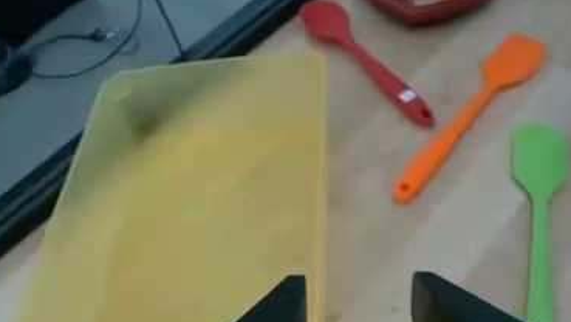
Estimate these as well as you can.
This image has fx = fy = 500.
- How far does the yellow tray @ (181, 214) lie from the point of view of this shot in mm? Use a full sentence.
- In this image, the depth of the yellow tray @ (181, 214) is roughly 412mm.
- Which sits closer to the camera, point (8, 47) or point (417, 75), in this frame? Use a full sentence.
- In the comparison between point (8, 47) and point (417, 75), the closer to the camera is point (417, 75).
- Please estimate how far the yellow tray @ (181, 214) lies from point (452, 62). I need it in mm. Use a full sentence.
- Taking depth into account, the yellow tray @ (181, 214) and point (452, 62) are 273mm apart.
- Which has the lower depth value, point (149, 14) or point (426, 183)? Use a full sentence.
- Looking at point (149, 14) and point (426, 183), the camera sits closer to point (426, 183).
- Please give distance of point (8, 47) from point (417, 75). I need it in mm. Use a full sentence.
- Taking depth into account, point (8, 47) and point (417, 75) are 2270mm apart.
- How long would a straight line from point (149, 14) to point (188, 197) be in mm? Use a full sentence.
- A string stretched from point (149, 14) to point (188, 197) would measure 1964mm.
